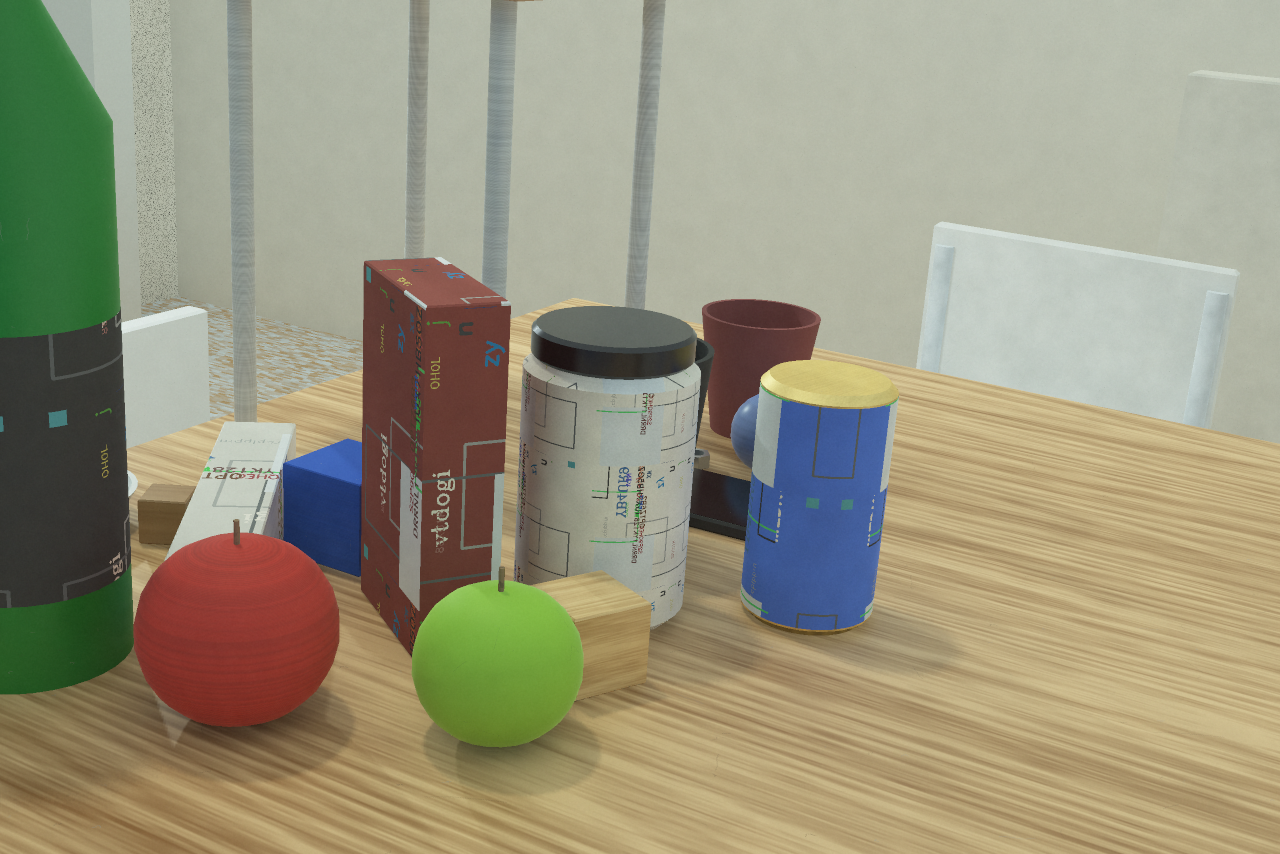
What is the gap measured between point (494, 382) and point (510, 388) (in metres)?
0.429

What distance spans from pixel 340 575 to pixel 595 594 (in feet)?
0.534

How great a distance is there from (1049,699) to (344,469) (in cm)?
35.9

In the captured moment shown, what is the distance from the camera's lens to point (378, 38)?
423.0 centimetres

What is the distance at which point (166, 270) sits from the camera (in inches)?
188.86

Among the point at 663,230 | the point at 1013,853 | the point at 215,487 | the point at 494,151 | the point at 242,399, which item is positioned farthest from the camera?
the point at 663,230

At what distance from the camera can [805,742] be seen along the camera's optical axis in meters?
0.663

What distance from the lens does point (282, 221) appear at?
456.8cm

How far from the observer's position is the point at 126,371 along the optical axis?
7.572 feet

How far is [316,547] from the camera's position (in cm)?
79.9

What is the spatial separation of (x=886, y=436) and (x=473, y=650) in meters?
0.236

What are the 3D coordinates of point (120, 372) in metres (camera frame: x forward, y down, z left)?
(0.661, -0.023, 0.219)

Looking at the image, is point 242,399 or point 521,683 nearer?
point 521,683

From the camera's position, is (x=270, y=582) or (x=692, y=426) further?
(x=692, y=426)

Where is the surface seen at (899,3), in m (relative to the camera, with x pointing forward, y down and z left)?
(3.481, -0.939, -0.575)

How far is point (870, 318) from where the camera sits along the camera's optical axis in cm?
370.2

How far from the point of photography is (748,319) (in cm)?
106.4
